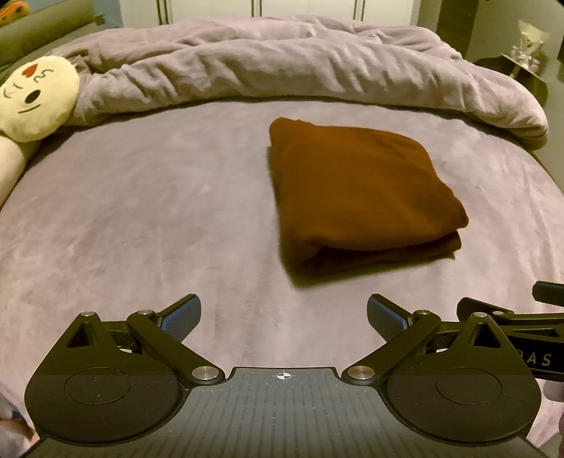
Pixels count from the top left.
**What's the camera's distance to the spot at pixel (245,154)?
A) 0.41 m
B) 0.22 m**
A) 0.41 m

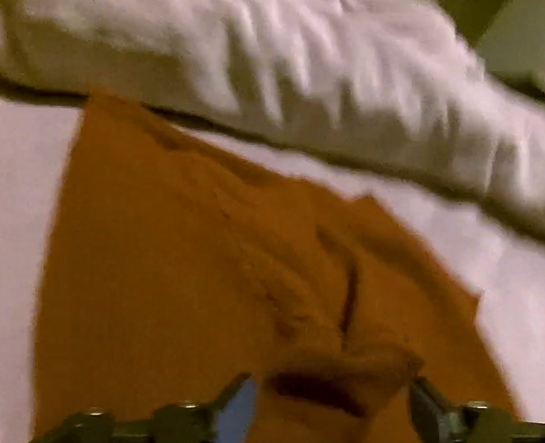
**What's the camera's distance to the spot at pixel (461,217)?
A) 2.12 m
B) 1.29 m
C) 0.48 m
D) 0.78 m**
C) 0.48 m

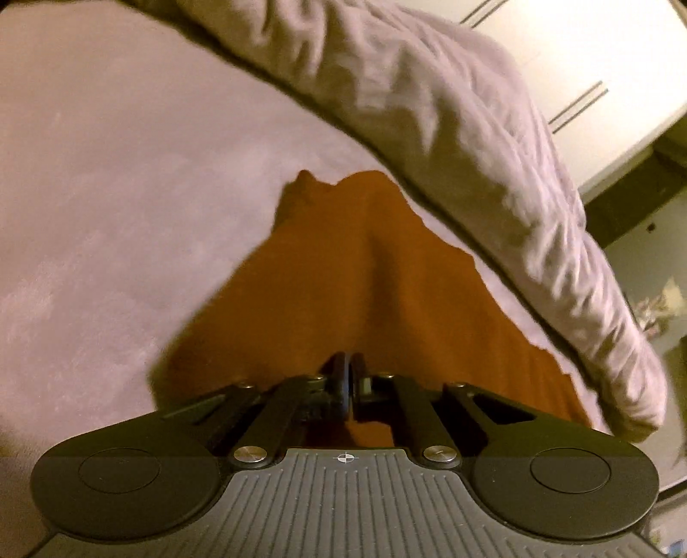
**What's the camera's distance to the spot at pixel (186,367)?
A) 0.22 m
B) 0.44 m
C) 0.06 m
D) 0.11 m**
D) 0.11 m

